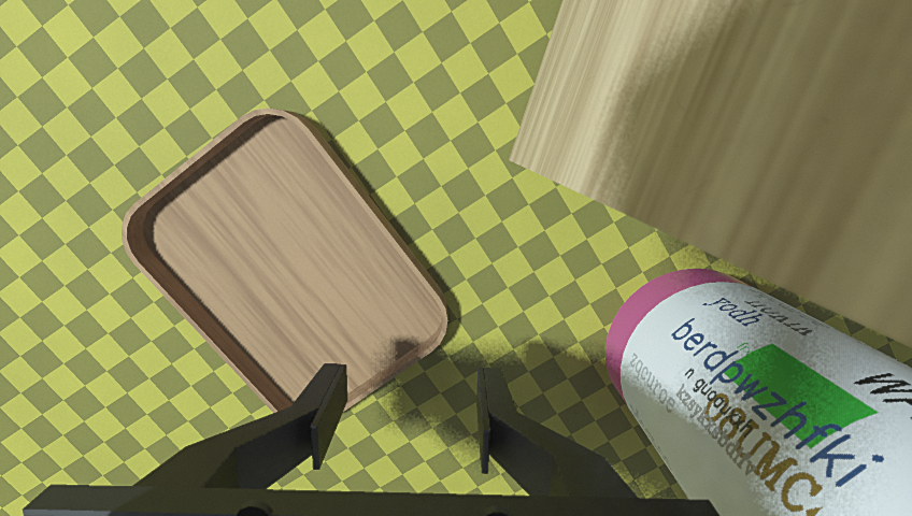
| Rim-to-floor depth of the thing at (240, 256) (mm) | 8 |
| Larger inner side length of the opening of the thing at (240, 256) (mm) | 84 |
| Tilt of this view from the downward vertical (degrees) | 15 |
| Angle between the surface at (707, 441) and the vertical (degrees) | 0 |
